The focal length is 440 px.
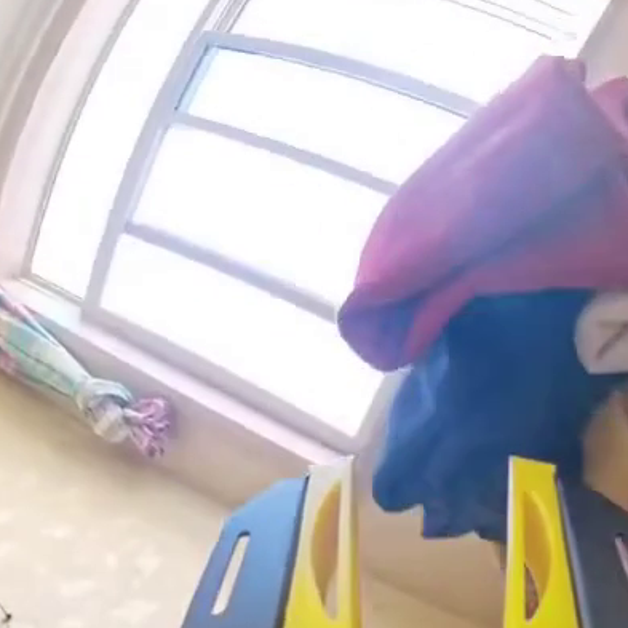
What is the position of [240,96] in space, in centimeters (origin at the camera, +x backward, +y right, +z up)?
(-159.7, -28.4, 78.6)

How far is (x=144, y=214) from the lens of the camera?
1756 millimetres

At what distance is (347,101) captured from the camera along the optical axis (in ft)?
4.770

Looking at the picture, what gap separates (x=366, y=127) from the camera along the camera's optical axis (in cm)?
143.2

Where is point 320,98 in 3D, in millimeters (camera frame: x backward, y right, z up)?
(-1488, -9, 725)

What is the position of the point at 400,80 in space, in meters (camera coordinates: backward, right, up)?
(-1.399, 0.230, 0.767)

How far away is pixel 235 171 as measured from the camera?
5.271 feet

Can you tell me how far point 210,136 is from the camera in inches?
64.73

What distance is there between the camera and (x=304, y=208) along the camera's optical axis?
1514mm

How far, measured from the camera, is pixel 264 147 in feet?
5.129

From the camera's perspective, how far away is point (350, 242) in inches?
57.02

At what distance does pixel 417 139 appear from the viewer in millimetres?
1374
